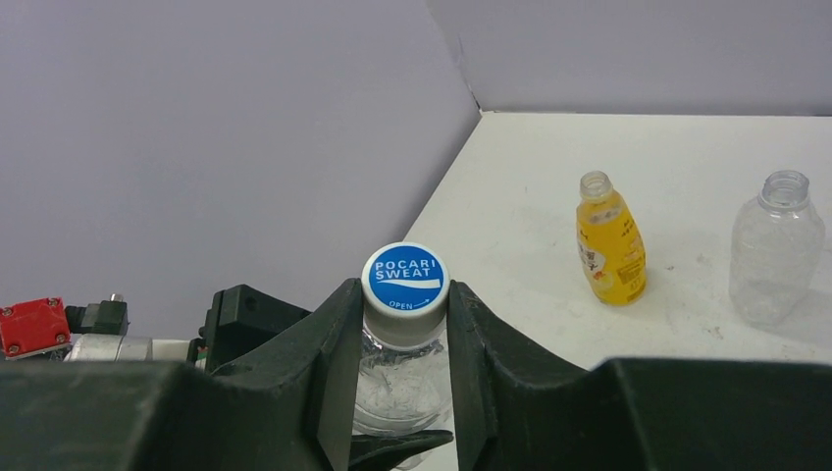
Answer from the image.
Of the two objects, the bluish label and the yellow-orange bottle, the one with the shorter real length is the bluish label.
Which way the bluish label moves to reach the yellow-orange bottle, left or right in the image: right.
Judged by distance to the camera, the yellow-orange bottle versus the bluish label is farther.
